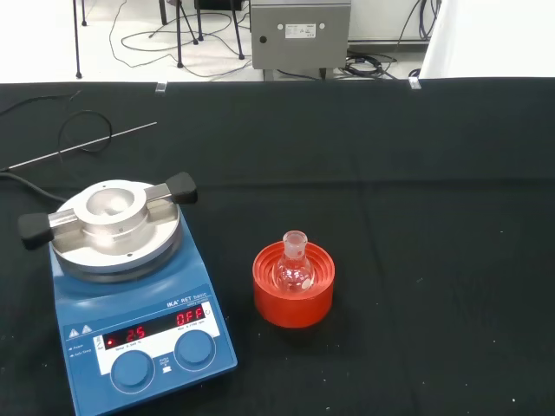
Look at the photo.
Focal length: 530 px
Now find how far the stand located at (293, 311) is from point (480, 78). I need it in cm. Roughly is fine. Answer in JSON.

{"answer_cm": 73}

If you stretched a string from point (203, 287) straight to point (131, 63), how long would it be in cm? Roughly is fine. Answer in JSON.

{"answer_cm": 237}

Quick one: depth of point (131, 63) in cm? Roughly is fine. Answer in JSON.

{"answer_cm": 270}

am i right that point (214, 360) is further from camera than point (480, 78)
Answer in JSON.

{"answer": false}

What's the depth to the stand located at (293, 311) in cm? Roughly is fine. Answer in JSON.

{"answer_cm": 59}

What distance is point (228, 55) from the camera at in cm? Roughly is fine. Answer in JSON.

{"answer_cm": 282}

Point (203, 287) — depth in cm? Roughly is fine. Answer in JSON.

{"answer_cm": 57}

